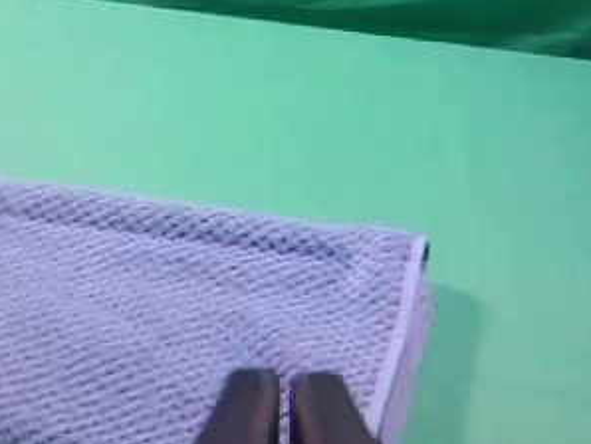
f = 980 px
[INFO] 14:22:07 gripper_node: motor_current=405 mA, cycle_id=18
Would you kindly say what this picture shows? It shows a close view of a light purple towel on a green surface, with the tips of a dark gripper at the bottom.
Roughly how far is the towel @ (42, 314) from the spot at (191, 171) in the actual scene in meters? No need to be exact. 0.18
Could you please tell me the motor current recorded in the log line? 405 mA
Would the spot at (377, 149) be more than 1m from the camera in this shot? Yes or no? No
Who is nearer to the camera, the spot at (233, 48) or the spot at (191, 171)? spot at (191, 171)
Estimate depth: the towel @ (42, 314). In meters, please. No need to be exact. 0.55
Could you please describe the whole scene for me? A folded, textured lavender cloth lies on a smooth green surface, with a darker green area along the top edge of the view. Two dark gripper fingers reach in from the bottom of the picture, in front of the cloth.
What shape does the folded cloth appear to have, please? It looks roughly rectangular, with one corner in view.
